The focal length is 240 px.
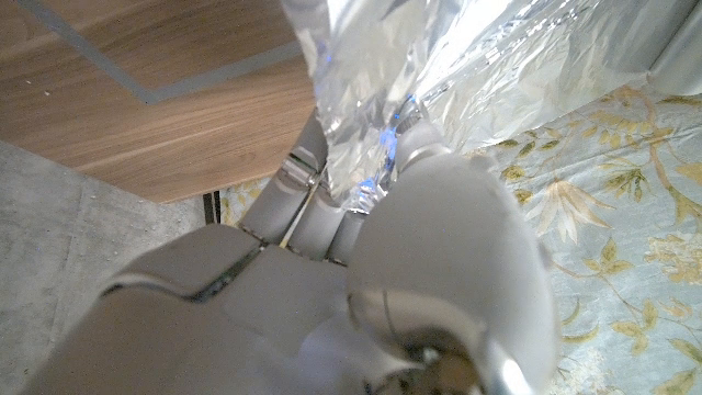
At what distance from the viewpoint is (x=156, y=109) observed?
356 mm

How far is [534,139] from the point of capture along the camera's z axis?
464mm

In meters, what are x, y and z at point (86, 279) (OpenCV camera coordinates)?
(-0.458, 0.115, 0.413)

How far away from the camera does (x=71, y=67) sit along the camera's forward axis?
0.286m

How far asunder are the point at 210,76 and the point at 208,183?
285mm

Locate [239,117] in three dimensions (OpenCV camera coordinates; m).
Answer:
(-0.192, -0.134, 0.402)

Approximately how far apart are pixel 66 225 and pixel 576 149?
0.881 meters

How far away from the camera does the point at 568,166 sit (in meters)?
0.426

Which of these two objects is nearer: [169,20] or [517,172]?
[169,20]

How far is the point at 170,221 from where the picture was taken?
0.606 meters

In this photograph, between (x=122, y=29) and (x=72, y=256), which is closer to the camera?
(x=122, y=29)

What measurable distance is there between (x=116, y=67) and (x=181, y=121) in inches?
3.75

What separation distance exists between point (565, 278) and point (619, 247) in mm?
86

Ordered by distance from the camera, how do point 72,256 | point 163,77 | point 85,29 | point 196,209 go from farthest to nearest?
point 196,209 → point 72,256 → point 163,77 → point 85,29

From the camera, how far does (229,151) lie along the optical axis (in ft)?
1.549

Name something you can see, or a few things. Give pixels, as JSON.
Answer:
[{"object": "sheet", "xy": [440, 66]}]

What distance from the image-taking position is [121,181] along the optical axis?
1.580ft

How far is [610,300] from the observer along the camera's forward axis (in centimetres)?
34.7
